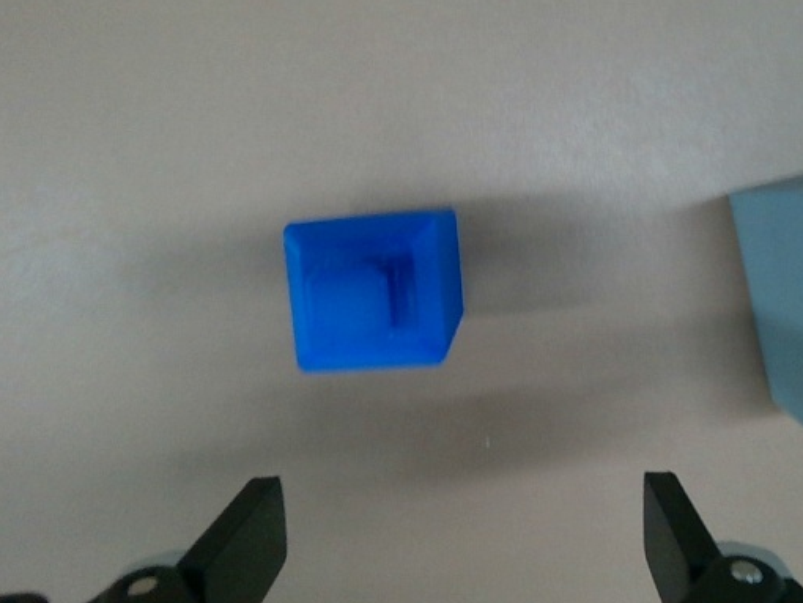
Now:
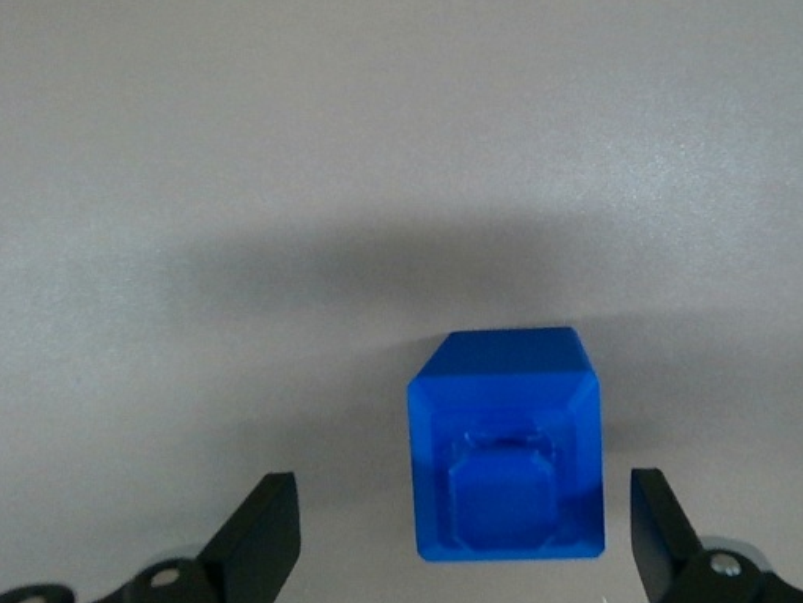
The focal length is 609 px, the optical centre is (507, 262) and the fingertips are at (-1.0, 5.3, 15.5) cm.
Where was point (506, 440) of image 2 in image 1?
[357, 262]
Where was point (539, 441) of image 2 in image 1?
[384, 266]
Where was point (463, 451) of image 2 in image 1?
[323, 270]
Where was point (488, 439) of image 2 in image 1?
[344, 264]
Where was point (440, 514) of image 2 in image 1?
[308, 321]
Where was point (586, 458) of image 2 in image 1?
[423, 276]
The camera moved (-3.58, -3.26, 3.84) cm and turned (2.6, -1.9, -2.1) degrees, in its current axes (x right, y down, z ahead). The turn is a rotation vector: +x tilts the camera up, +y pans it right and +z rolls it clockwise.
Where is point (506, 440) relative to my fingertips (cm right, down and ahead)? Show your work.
In image 1: (357, 262)
Lens distortion: small
Corrected for the turn = (357, 262) rotated by (-2.6, 1.9, 2.1) degrees = (378, 284)
Parallax in y = 284 - 440 = -156 px
Pixels from centre = 284 - 262 = 22 px
Depth = (focal length * move down - pixels from centre * move ahead) / parallax = (609 * (-3.26) - 22 * 3.84) / (-156) = (-1985.34 - 84.48) / (-156) = -2069.82 / (-156) = 13.3 cm
Right of the camera = (x - centre x) * depth / focal length = (506 - 507) * 13.3 / 609 = 0.0 cm
Down from the camera = (y - centre y) * depth / focal length = (440 - 262) * 13.3 / 609 = 3.9 cm
Offset = (right, down, depth) - fingertips = (0.0, 3.9, 13.3) - (-1.0, 5.3, 15.5) = (1.0, -1.4, -2.2) cm
Would the fingertips close on that exact spot? maybe
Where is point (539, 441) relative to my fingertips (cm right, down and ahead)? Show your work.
In image 1: (384, 266)
Lens distortion: small
Corrected for the turn = (384, 266) rotated by (-2.6, 1.9, 2.1) degrees = (404, 289)
Parallax in y = 289 - 441 = -152 px
Pixels from centre = 289 - 262 = 27 px
Depth = (focal length * move down - pixels from centre * move ahead) / parallax = (609 * (-3.26) - 27 * 3.84) / (-152) = (-1985.34 - 103.68) / (-152) = -2089.02 / (-152) = 13.7 cm
Right of the camera = (x - centre x) * depth / focal length = (539 - 507) * 13.7 / 609 = 0.7 cm
Down from the camera = (y - centre y) * depth / focal length = (441 - 262) * 13.7 / 609 = 4.0 cm
Offset = (right, down, depth) - fingertips = (0.7, 4.0, 13.7) - (-1.0, 5.3, 15.5) = (1.7, -1.3, -1.8) cm
Would the fingertips close on that exact spot? maybe
